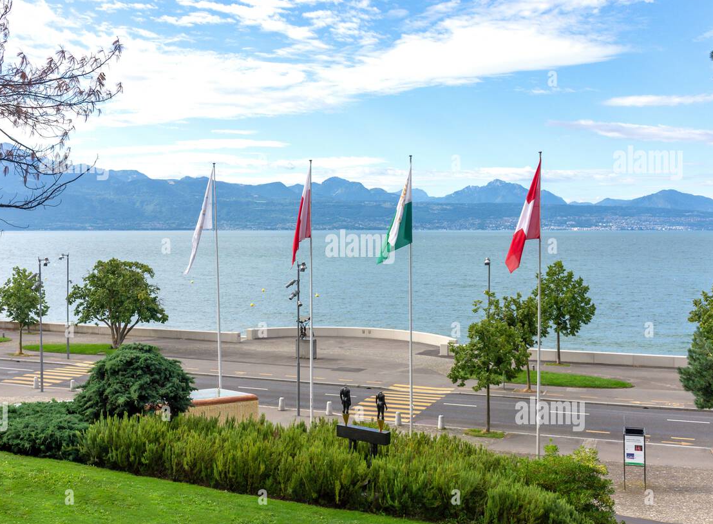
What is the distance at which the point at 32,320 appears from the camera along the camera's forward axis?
48.6m

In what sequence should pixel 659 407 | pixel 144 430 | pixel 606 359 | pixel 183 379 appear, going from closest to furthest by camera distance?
pixel 144 430 → pixel 183 379 → pixel 659 407 → pixel 606 359

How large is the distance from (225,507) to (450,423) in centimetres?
1873

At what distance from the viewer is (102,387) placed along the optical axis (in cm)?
1874

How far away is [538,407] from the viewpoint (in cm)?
2201

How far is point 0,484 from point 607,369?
3614 centimetres

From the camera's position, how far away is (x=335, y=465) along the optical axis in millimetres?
14444

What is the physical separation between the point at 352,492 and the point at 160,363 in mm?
7428

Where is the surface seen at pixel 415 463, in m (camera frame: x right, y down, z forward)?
(1.21, 4.17, 14.70)

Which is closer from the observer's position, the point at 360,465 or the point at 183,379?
the point at 360,465

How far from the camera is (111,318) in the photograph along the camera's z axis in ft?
158

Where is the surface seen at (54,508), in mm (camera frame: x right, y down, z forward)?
(-4996, 4075, 11795)

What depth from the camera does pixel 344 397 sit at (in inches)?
645

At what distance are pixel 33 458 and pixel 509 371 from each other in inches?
745

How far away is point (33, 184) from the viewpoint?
11593 millimetres

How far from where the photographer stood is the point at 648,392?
1403 inches

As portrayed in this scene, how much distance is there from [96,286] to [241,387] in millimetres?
16419

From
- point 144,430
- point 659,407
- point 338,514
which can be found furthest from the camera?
point 659,407

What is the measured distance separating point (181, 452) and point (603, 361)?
34.2 meters

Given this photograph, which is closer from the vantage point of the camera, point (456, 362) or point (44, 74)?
point (44, 74)

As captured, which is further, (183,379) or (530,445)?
(530,445)

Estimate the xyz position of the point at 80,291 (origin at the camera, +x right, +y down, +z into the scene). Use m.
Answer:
(-18.80, 2.04, 48.94)

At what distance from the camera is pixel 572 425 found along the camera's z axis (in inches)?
1166
